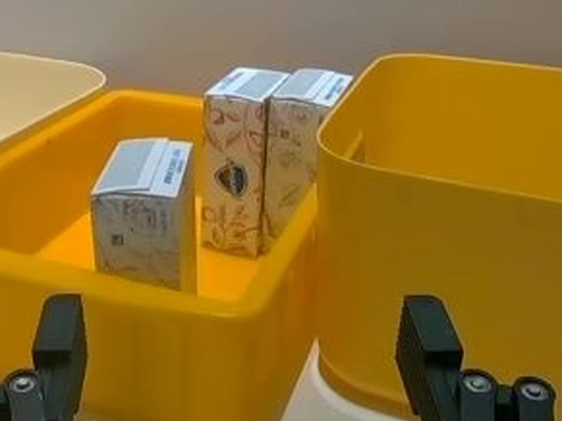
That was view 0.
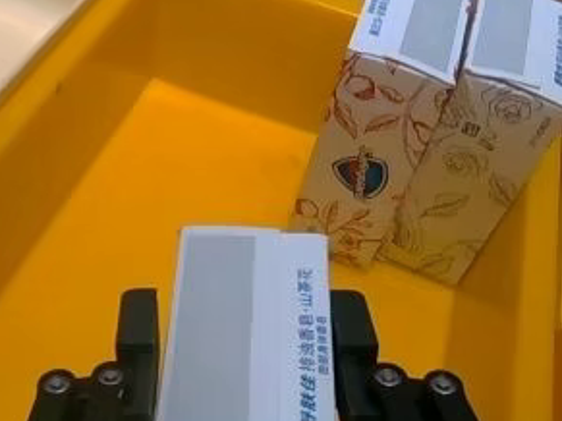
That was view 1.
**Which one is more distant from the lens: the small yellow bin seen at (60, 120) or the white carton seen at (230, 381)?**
small yellow bin

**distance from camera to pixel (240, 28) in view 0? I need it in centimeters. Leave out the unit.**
50.6

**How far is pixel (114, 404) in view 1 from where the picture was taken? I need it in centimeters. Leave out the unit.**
14.3

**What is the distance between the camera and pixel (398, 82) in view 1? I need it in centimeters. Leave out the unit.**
24.1

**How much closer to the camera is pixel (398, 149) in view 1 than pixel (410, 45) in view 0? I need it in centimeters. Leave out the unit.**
22.0

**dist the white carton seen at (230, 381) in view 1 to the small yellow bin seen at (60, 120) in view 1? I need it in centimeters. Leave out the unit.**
14.4

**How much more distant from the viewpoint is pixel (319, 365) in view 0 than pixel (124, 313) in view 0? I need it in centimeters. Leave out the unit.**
7.9

